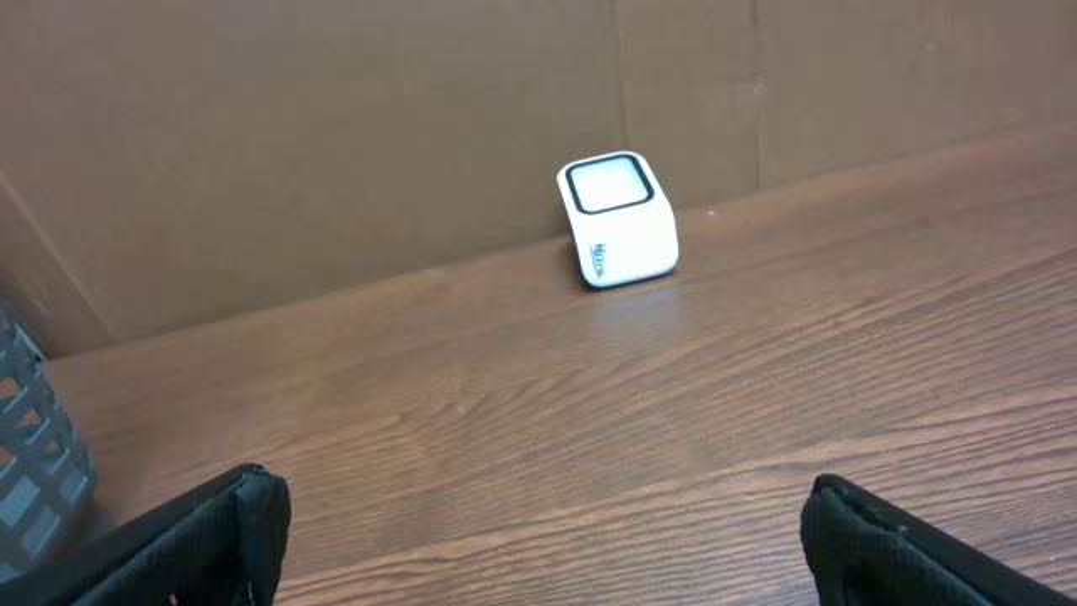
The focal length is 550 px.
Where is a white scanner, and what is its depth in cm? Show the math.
Pixel: (618, 223)
Opposite edges: (572, 229), (670, 206)
Apparent size = √((670 − 572)² + (229 − 206)²) = 101 px
Physical size ≈ 8.9 cm
Depth = focal length × physical size ÷ apparent size = 550 × 8.9 ÷ 101 = 48.5 cm
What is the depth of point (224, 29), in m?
0.521
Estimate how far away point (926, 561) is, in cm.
6.7
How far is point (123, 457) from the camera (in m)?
0.427
